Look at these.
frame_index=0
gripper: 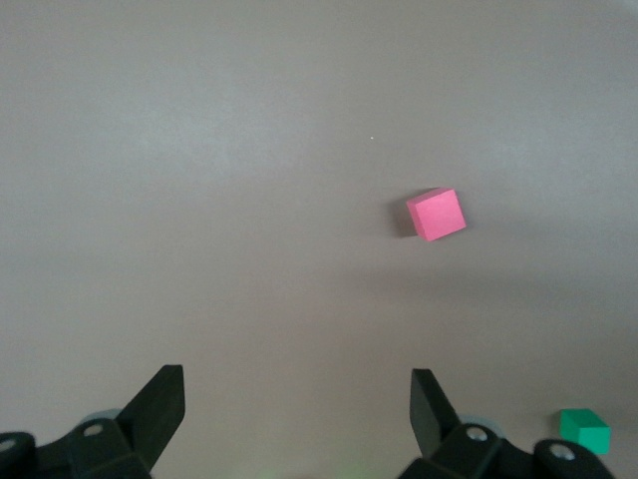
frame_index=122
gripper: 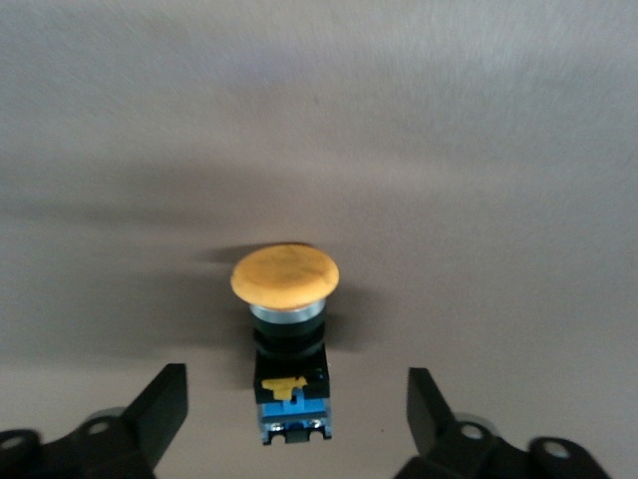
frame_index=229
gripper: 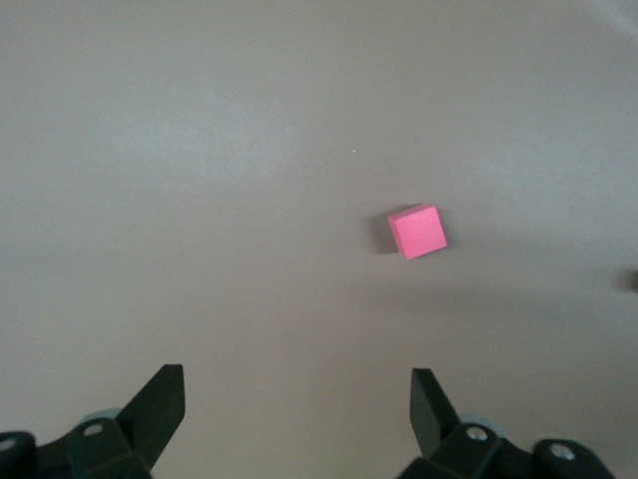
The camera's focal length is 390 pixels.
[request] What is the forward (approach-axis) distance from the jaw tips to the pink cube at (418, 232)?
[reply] The forward offset of the pink cube at (418, 232) from the gripper's fingertips along the tool axis is 37.8 cm.
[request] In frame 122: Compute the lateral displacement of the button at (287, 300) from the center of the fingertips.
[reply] The lateral offset of the button at (287, 300) from the gripper fingertips is 0.1 cm to the left.
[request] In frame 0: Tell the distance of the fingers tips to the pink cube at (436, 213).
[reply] Measured at the fingertips, my distance to the pink cube at (436, 213) is 44.1 cm.
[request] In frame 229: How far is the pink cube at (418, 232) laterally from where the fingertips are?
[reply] The left/right displacement of the pink cube at (418, 232) relative to the tool tip is 14.4 cm to the right.
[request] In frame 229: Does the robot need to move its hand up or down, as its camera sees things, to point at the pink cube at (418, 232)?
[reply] In the wrist camera frame, the gripper points at the pink cube at (418, 232) by going up.
